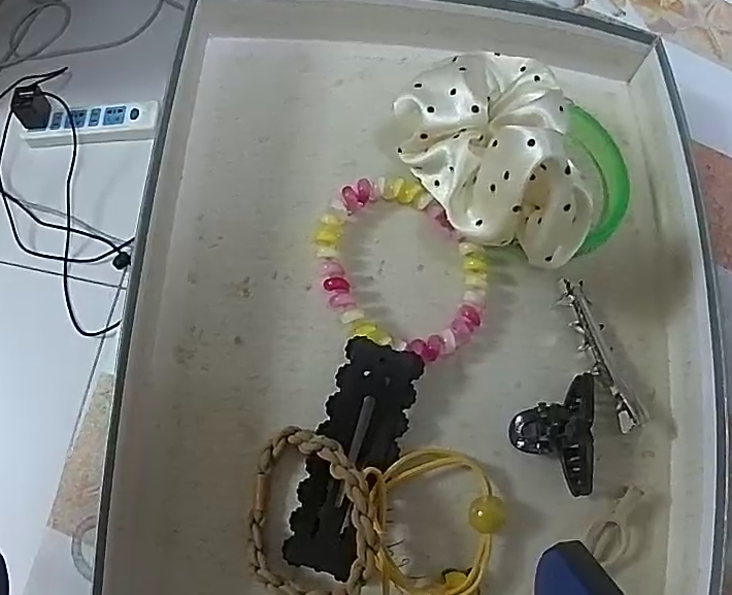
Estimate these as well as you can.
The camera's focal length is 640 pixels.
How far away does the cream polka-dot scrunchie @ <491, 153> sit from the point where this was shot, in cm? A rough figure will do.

about 20 cm

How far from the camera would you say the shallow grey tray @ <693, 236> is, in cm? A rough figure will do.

about 23 cm

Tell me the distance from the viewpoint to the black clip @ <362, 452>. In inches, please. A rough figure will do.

about 8 in

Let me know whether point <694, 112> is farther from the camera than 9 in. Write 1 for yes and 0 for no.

1

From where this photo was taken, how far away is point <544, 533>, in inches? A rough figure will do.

about 8 in

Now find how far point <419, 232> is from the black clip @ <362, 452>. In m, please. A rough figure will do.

about 0.09 m

